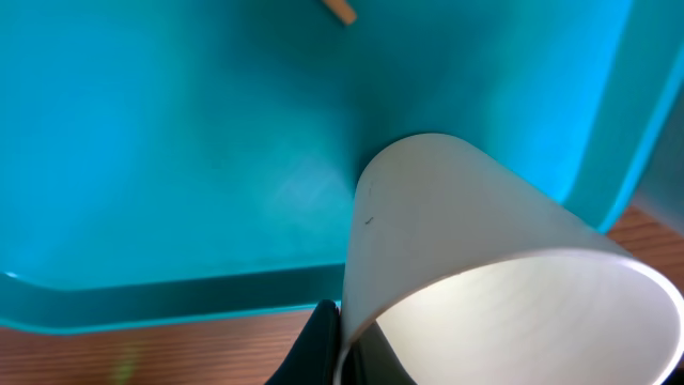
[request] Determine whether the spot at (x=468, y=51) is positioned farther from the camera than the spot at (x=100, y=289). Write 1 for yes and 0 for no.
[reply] 0
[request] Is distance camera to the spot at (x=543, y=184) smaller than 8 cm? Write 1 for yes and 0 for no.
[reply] 0
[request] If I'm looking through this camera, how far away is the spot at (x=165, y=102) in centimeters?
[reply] 12.4 cm.
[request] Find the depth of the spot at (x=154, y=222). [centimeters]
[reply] 15.2 cm.
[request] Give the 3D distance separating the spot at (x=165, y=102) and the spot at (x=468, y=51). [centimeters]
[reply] 10.9 cm.
